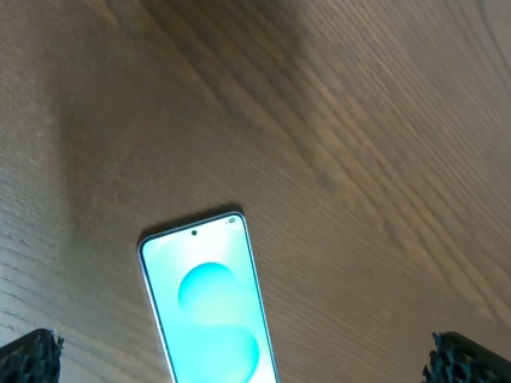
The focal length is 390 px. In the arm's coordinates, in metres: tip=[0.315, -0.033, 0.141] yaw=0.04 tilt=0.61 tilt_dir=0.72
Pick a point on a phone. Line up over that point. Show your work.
Phone: at (198, 267)
Going straight down, the gripper lands at: (117, 253)
Error right in the picture ≈ 0.047 m
Error up in the picture ≈ -0.011 m
Picture right, in the arm's axes = (cos(yaw), sin(yaw)) = (cos(0.04), sin(0.04)) = (0.999, 0.040)
Picture up, in the arm's axes = (-sin(yaw), cos(yaw)) = (-0.040, 0.999)
Move = error right * picture right + error up * picture up = 0.047 * (0.999, 0.040) + (-0.011) * (-0.040, 0.999) = (0.047, -0.009) m
New position = tip + move = (0.315, -0.033) + (0.047, -0.009) = (0.362, -0.042) m
Distance to move = sqrt(0.047^2 + (-0.009)^2) = 0.048 m
Lined up to begin with (within 0.02 m)? 0.048 >= 0.02, so no
